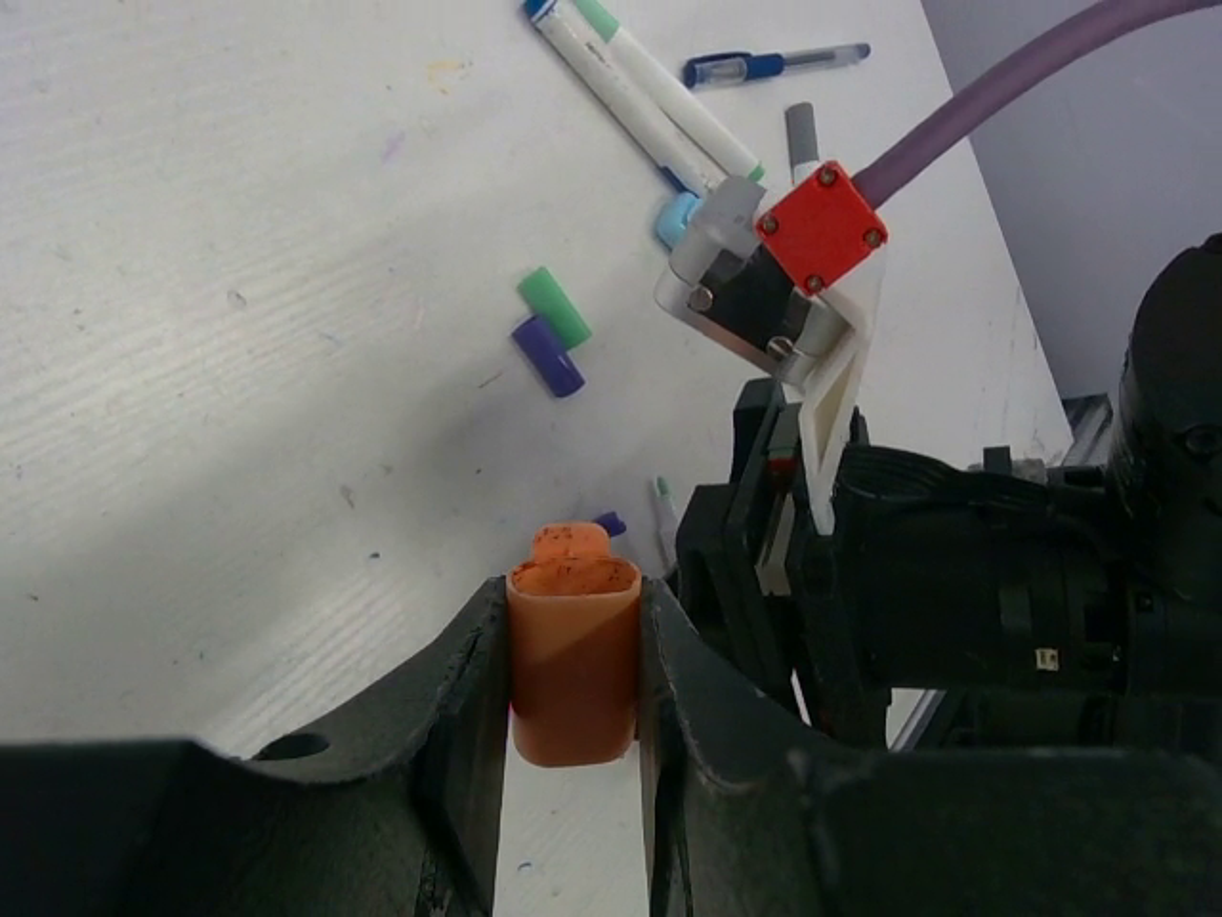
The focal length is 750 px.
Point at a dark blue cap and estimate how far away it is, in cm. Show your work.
Pixel: (537, 339)
Edge pixels: (524, 321), (573, 392)
Apparent size = √((573 − 524)² + (392 − 321)²) = 86 px
Real size ≈ 3.0 cm
Depth = focal length × real size ÷ apparent size = 750 × 3.0 ÷ 86 = 26.2 cm
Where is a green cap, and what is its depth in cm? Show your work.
Pixel: (541, 291)
Edge pixels: (528, 275), (579, 342)
Apparent size = √((579 − 528)² + (342 − 275)²) = 84 px
Real size ≈ 3.0 cm
Depth = focal length × real size ÷ apparent size = 750 × 3.0 ÷ 84 = 26.8 cm
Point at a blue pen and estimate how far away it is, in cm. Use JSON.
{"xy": [732, 67], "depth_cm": 33.6}
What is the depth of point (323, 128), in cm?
23.1
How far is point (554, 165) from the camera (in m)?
0.284
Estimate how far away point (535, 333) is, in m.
0.264
